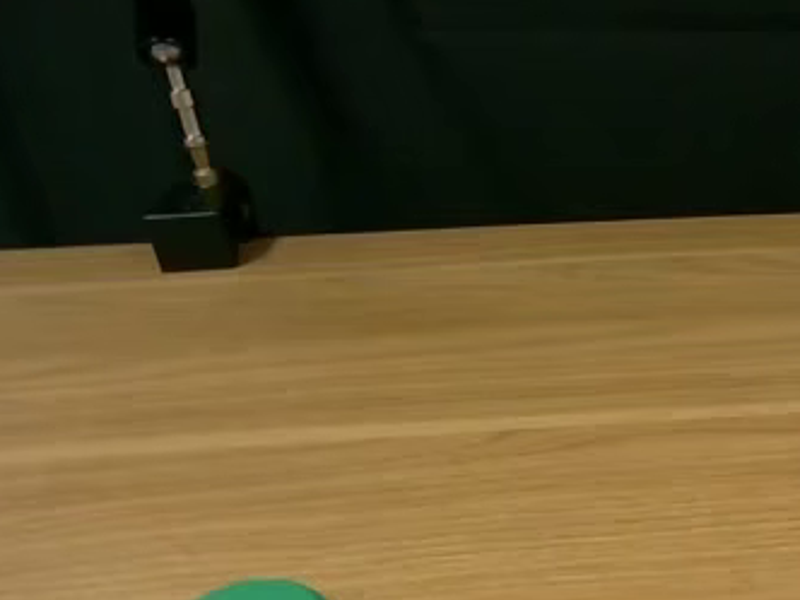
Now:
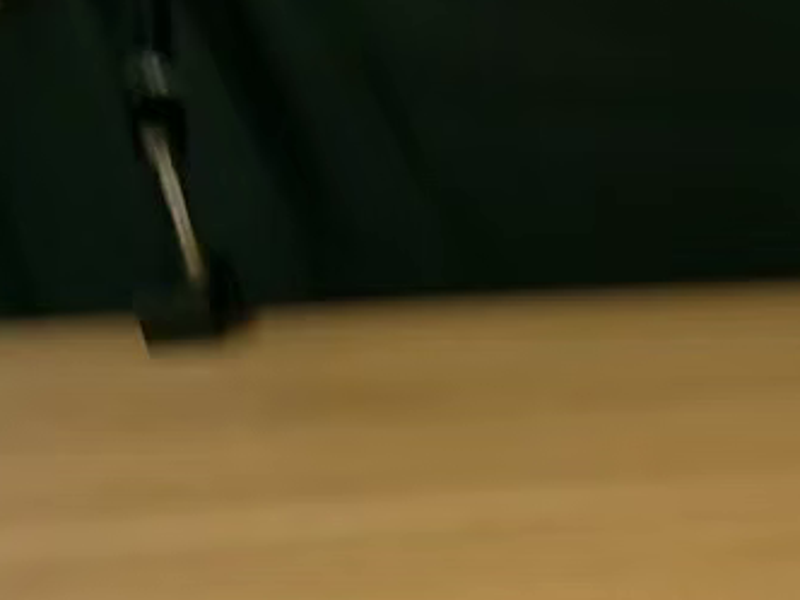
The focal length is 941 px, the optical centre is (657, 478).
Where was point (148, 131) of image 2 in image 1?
[159, 49]
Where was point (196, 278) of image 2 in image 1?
[208, 191]
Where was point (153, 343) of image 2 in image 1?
[165, 259]
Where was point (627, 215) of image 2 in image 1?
[653, 141]
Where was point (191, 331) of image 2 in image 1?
[205, 250]
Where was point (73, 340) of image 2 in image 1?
[85, 263]
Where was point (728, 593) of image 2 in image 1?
[760, 513]
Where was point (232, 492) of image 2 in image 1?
[246, 410]
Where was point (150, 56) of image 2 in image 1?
out of view
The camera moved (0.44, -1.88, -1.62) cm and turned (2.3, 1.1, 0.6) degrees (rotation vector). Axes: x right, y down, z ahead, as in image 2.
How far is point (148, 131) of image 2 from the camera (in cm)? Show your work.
In image 1: (159, 49)
Lens distortion: too large to triangulate
Depth by eye ≈ 55.1 cm
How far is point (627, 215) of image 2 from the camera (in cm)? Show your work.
In image 1: (653, 141)
Lens distortion: small
With the camera's turn undone = (653, 141) rotated by (-2.3, -1.1, -0.6) degrees = (632, 183)
Disparity in y = 183 − 215 = -32 px
Pixels from centre = 183 − 478 = -295 px
Depth = (focal length × move down − pixels from centre × move ahead) / disparity = (941 × (-1.88) − (-295) × (-1.62)) / (-32) = (-1769.08 − 477.9) / (-32) = -2246.98 / (-32) = 70.2 cm
